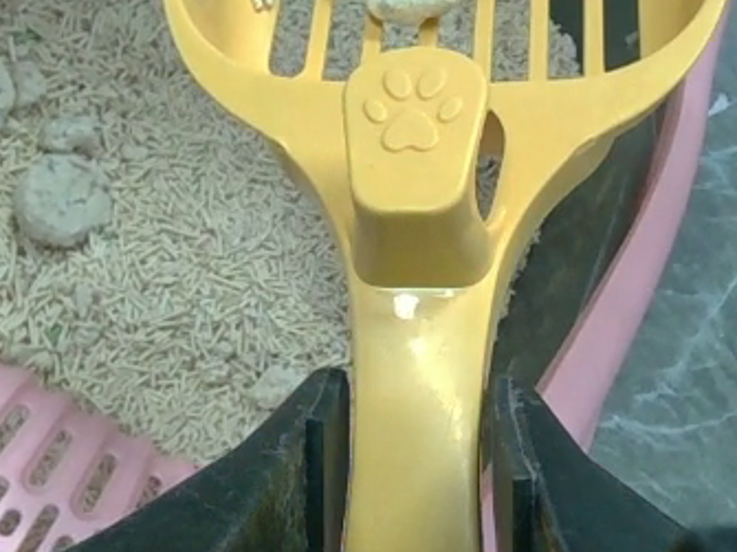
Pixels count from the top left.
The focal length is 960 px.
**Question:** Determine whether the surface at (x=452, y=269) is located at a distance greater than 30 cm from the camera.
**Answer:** nope

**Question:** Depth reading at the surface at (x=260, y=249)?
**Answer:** ~33.1 cm

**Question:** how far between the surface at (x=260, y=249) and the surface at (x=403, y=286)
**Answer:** ~20.0 cm

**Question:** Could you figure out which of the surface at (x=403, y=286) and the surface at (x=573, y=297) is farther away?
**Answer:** the surface at (x=573, y=297)

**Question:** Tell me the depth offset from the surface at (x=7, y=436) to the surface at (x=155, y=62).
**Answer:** ~11.7 cm

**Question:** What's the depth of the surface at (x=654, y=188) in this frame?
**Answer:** ~28.0 cm

